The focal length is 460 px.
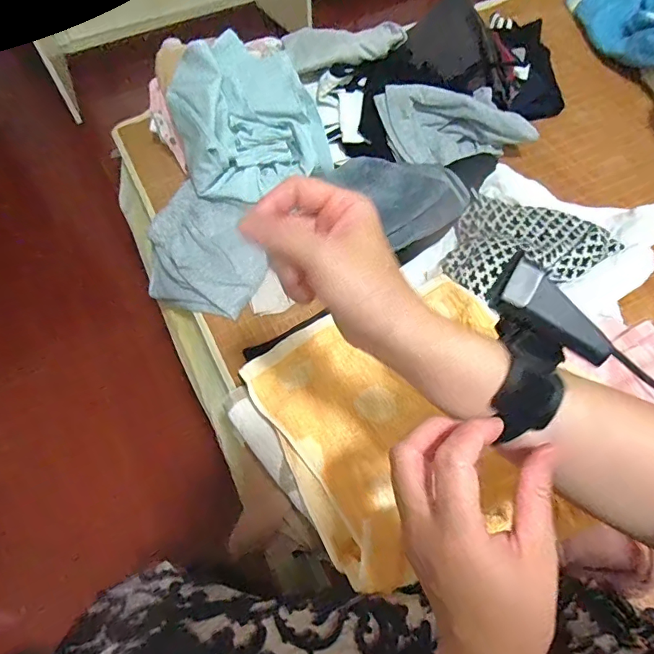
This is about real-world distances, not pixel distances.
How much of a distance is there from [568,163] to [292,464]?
71.8 centimetres

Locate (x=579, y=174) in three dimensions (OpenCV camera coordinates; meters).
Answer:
(0.434, -0.261, 0.796)

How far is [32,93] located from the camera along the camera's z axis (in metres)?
1.447

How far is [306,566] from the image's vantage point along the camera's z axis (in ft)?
1.913

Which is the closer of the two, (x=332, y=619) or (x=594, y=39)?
(x=332, y=619)

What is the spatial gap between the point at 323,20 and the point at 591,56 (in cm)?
143.2

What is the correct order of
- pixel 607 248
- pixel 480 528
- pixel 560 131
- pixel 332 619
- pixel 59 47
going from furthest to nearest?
1. pixel 59 47
2. pixel 560 131
3. pixel 607 248
4. pixel 332 619
5. pixel 480 528

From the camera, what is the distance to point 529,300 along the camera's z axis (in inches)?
10.81

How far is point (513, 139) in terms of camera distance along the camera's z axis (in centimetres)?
76.3

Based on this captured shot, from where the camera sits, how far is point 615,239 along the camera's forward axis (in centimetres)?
66.0

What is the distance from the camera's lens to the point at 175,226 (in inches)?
27.92

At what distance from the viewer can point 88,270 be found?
1728 mm

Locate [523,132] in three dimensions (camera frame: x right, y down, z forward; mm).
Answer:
(321, -318, 758)

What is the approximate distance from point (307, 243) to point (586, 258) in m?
0.515

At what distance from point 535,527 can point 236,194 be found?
2.022 ft

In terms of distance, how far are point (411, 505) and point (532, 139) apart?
0.718m

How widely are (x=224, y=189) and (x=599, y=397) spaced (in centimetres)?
60.0

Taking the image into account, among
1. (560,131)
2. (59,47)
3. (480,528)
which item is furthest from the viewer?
(59,47)

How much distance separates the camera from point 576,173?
0.799m

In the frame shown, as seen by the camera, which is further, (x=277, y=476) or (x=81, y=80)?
(x=81, y=80)

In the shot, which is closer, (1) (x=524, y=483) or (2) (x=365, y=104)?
(1) (x=524, y=483)

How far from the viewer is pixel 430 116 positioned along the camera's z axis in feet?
2.529

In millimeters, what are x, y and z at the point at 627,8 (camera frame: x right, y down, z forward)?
(647, -686, 999)
